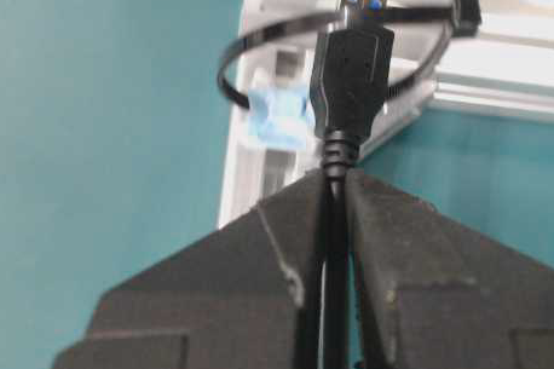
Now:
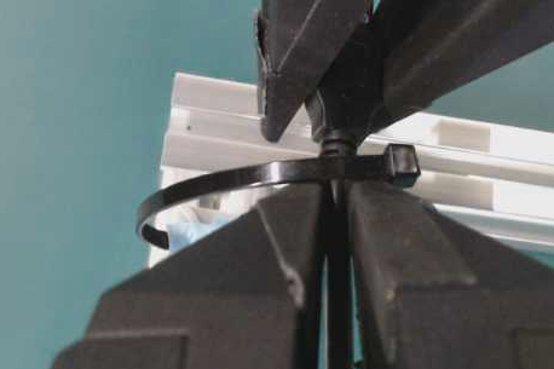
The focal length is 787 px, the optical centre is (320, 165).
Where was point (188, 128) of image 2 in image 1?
[261, 10]
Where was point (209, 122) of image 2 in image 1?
[278, 1]
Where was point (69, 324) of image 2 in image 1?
[156, 199]
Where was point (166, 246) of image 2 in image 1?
[248, 108]
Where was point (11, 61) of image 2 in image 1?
out of view
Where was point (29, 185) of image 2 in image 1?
[110, 76]
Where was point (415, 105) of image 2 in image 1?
moved
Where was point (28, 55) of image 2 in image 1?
out of view
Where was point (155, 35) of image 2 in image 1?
out of view
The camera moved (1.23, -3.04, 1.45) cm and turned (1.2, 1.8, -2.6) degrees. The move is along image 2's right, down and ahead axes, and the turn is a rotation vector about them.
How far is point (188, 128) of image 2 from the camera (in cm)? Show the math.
In image 1: (261, 10)
Lens distortion: small
Without the rotation = (261, 10) rotated by (-1.2, -1.8, 2.6) degrees = (243, 24)
Shift in y = 24 - 128 = -104 px
Pixels from centre = 24 - 165 = -141 px
Depth = (focal length * move down - pixels from centre * move ahead) / shift = (787 * (-3.04) - (-141) * 1.45) / (-104) = (-2392.48 - (-204.45)) / (-104) = -2188.03 / (-104) = 21.0 cm
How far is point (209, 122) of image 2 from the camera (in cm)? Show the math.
In image 1: (278, 1)
Lens distortion: small
Without the rotation = (278, 1) rotated by (-1.2, -1.8, 2.6) degrees = (260, 16)
Shift in y = 16 - 122 = -106 px
Pixels from centre = 16 - 165 = -149 px
Depth = (focal length * move down - pixels from centre * move ahead) / shift = (787 * (-3.04) - (-149) * 1.45) / (-106) = (-2392.48 - (-216.05)) / (-106) = -2176.43 / (-106) = 20.5 cm
